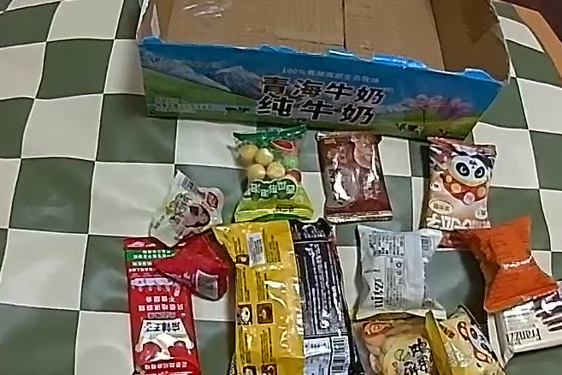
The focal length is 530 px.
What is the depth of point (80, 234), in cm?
43.9
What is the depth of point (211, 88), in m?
0.42
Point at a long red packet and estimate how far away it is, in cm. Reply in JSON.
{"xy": [162, 315], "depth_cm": 42.4}
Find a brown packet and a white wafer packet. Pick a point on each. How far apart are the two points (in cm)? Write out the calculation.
Brown packet: pixel (354, 178), depth ≈ 46.2 cm
White wafer packet: pixel (547, 324), depth ≈ 42.3 cm
Gap across the image ≈ 21.8 cm
Depth gap = 46.2 − 42.3 = 3.9 cm
Total distance = √(gap across the image² + depth gap²) = √(21.8² + 3.9²) = 22.1 cm
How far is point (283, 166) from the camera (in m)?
0.46
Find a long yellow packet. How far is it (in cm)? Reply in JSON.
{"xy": [266, 315], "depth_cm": 41.9}
